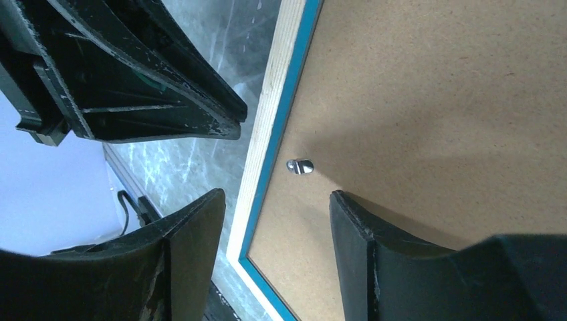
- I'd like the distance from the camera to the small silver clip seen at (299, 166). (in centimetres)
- 16.6 centimetres
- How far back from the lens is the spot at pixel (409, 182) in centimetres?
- 13.2 centimetres
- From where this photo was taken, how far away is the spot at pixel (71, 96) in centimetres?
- 13.3 centimetres
